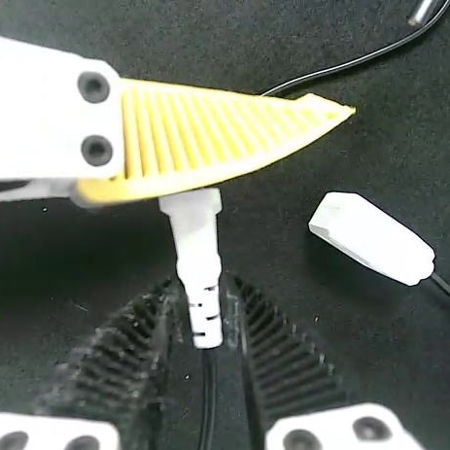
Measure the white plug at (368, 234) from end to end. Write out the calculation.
Physical span ≈ 5.4 cm
Edges: (319, 203), (430, 274)
Span in the image = √((430 − 319)² + (274 − 203)²) = 132 px
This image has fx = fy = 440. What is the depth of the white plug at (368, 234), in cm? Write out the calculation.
Depth = focal length × physical span / span in the image = 440 × 5.4 / 132 = 18.0 cm
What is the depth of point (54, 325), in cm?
20.3
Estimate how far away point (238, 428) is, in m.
0.21
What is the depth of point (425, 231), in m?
0.21
